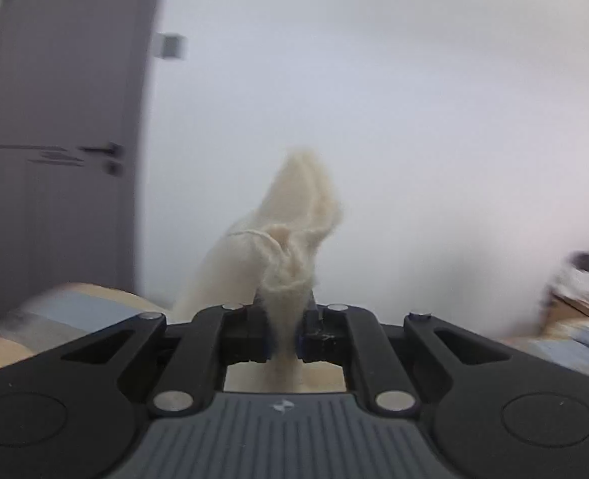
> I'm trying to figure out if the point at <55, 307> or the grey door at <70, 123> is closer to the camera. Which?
The point at <55, 307> sits closer.
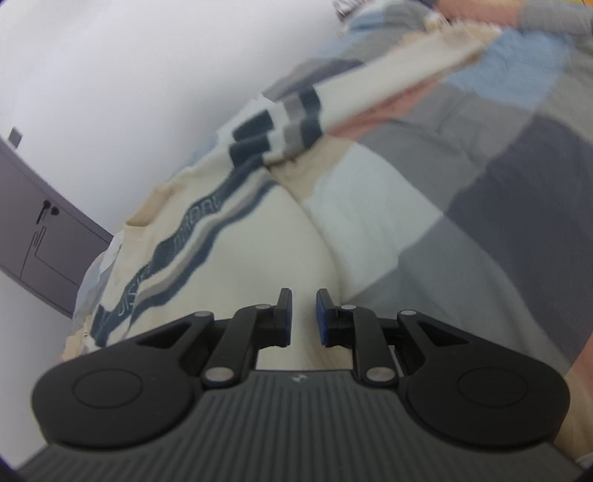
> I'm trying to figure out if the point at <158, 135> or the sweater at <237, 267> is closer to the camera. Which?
The sweater at <237, 267> sits closer.
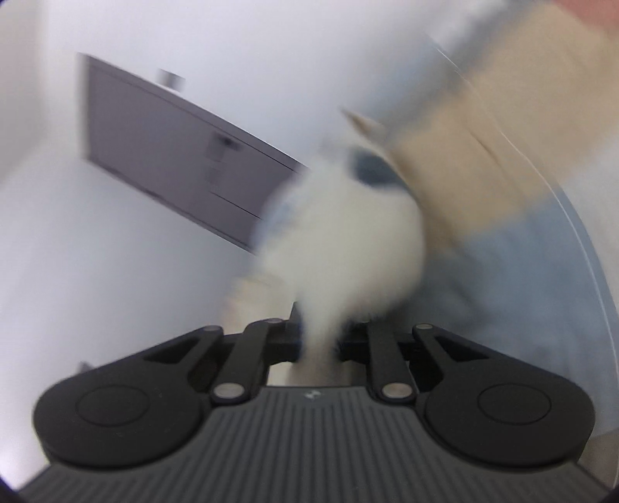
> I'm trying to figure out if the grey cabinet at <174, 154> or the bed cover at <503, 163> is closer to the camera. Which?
The bed cover sits closer.
